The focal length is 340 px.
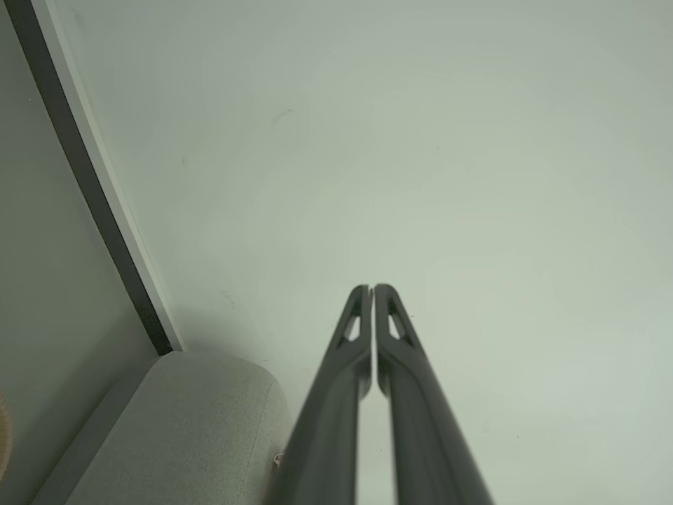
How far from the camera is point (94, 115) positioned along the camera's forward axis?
1.863 feet

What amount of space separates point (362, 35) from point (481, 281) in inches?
18.95

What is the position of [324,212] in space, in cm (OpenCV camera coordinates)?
(-2.2, -7.3, 62.2)

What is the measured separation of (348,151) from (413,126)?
108 millimetres

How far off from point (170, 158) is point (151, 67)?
13.5cm

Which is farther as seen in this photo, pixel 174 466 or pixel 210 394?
pixel 210 394

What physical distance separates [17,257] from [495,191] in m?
0.752

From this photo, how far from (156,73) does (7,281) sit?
0.368 meters

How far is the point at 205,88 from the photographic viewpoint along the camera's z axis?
53.1 centimetres

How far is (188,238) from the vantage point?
67.5 cm

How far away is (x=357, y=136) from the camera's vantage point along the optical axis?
1.799 ft

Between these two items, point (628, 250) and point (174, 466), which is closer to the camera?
point (174, 466)

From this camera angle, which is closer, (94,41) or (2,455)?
(2,455)

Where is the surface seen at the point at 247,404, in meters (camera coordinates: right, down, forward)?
(-0.156, 0.264, 0.597)

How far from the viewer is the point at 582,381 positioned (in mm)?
800

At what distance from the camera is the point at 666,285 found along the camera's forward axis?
0.631 meters

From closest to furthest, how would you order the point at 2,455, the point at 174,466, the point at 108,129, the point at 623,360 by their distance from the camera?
the point at 2,455, the point at 174,466, the point at 108,129, the point at 623,360

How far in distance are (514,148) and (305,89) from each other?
1.111 ft

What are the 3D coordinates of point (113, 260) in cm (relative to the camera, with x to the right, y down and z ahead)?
(-44.3, 1.6, 70.9)

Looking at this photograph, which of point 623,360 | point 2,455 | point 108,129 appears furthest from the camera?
point 623,360

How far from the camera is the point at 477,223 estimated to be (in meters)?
0.608

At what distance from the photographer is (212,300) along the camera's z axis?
75.3 cm

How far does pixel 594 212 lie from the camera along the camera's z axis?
0.575 m
